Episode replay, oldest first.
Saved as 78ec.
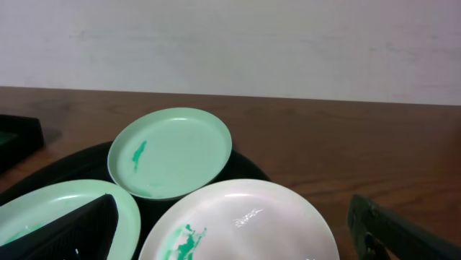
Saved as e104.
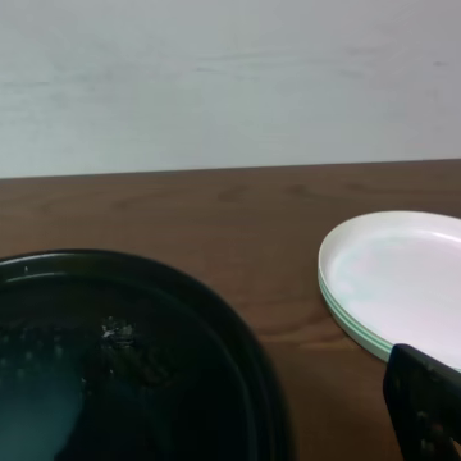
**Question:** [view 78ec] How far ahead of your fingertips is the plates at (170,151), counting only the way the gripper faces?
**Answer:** About 10.0 inches.

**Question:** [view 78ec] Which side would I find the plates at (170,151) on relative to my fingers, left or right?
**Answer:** From what I can see, left.

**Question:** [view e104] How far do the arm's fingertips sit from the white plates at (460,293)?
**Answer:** Around 13.1 inches to the white plates at (460,293).

